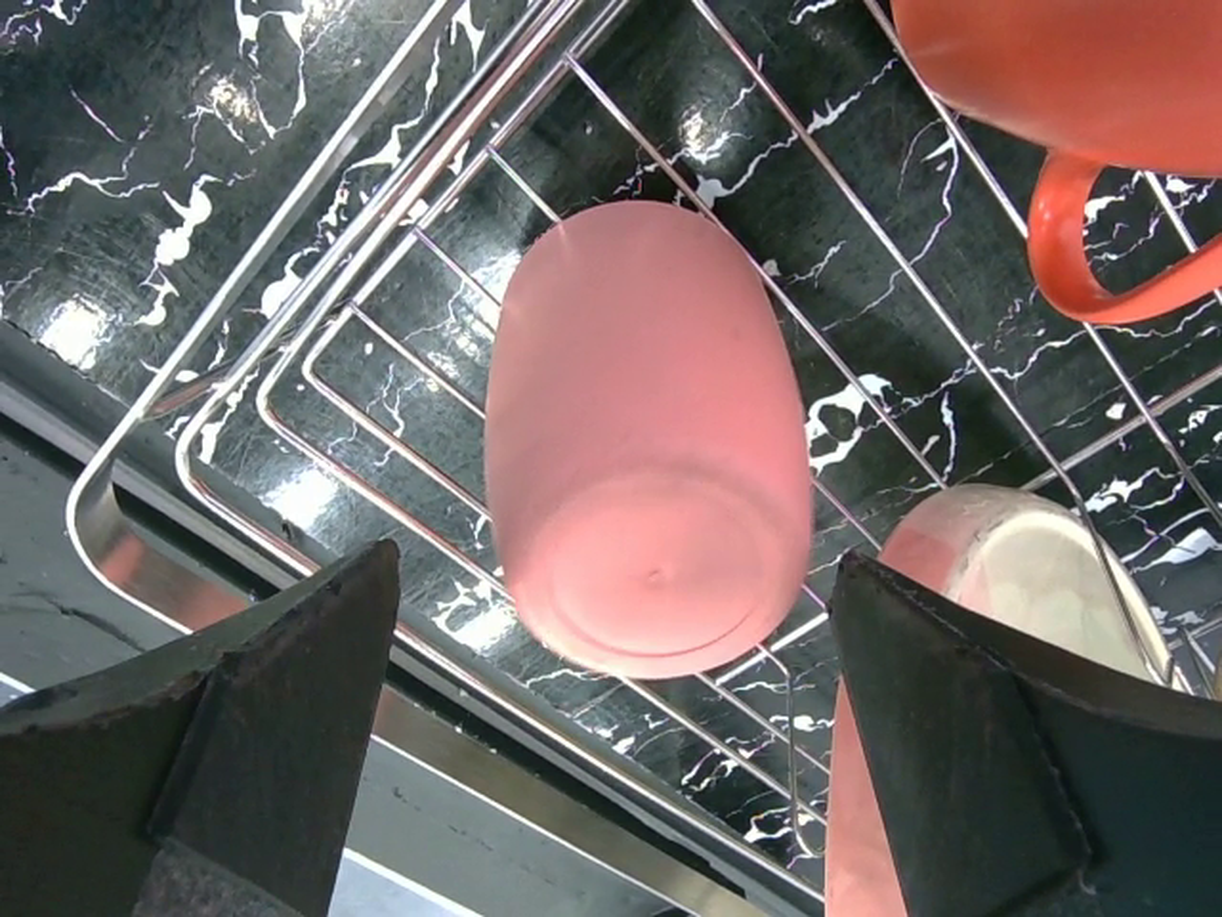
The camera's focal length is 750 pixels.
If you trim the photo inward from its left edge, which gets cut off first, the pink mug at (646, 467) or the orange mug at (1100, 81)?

the pink mug

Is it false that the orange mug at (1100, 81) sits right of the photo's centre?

no

